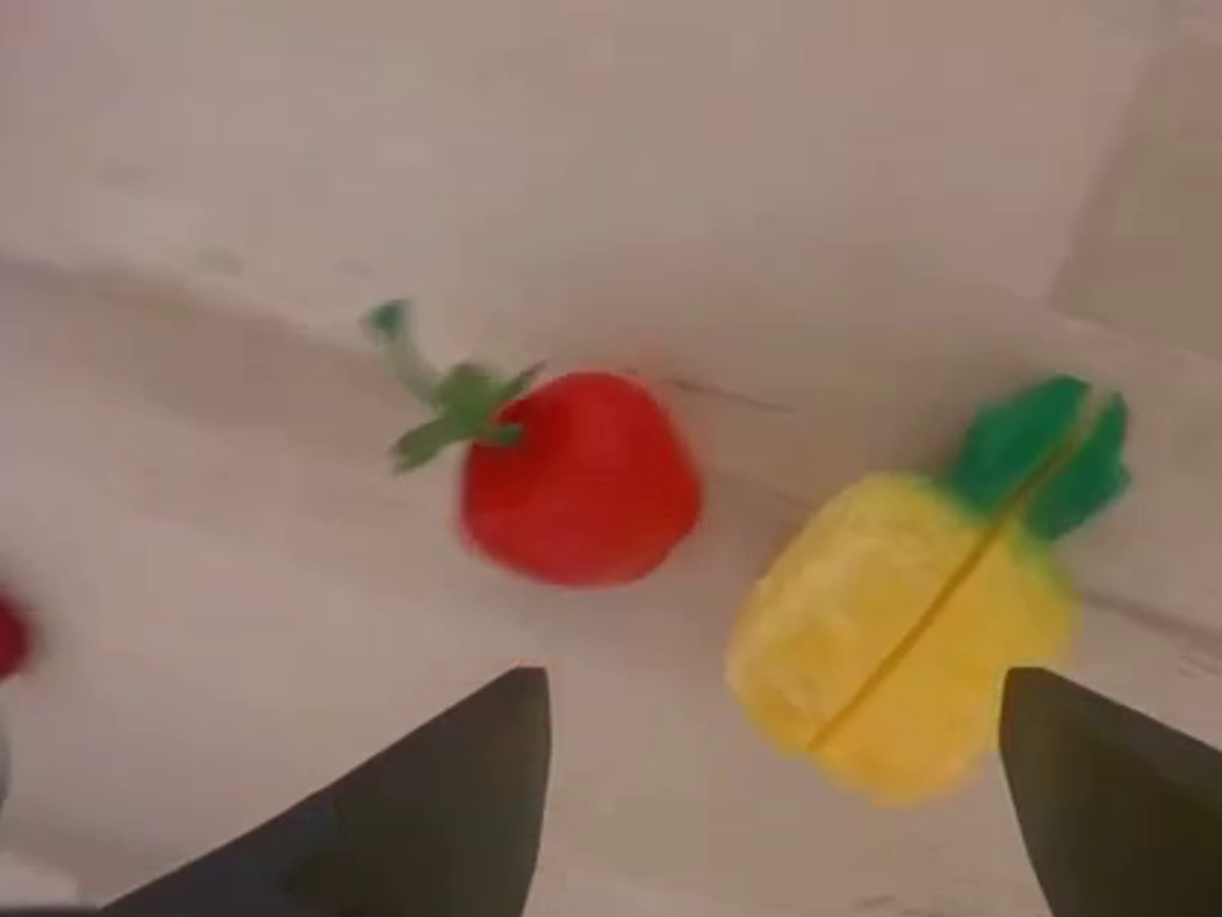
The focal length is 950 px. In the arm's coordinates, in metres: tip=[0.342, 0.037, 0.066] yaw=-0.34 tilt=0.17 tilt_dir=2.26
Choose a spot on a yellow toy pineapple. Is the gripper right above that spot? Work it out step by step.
Yellow toy pineapple: at (915, 598)
Where the gripper would land: (805, 581)
Offset right in the picture ≈ 0.016 m
Offset up in the picture ≈ -0.001 m
Picture right, in the arm's axes = (cos(yaw), sin(yaw)) = (cos(-0.34), sin(-0.34)) = (0.943, -0.333)
Picture up, in the arm's axes = (-sin(yaw), cos(yaw)) = (0.333, 0.943)
Move = offset right · picture right + offset up · picture up = 0.016 · (0.943, -0.333) + (-0.001) · (0.333, 0.943) = (0.015, -0.006) m
Target = tip + move = (0.342, 0.037) + (0.015, -0.006) = (0.357, 0.031) m
Distance to move = √(0.015² + (-0.006)²) = 0.016 m
Lined up (within 0.02 m)? 0.016 < 0.02, so yes
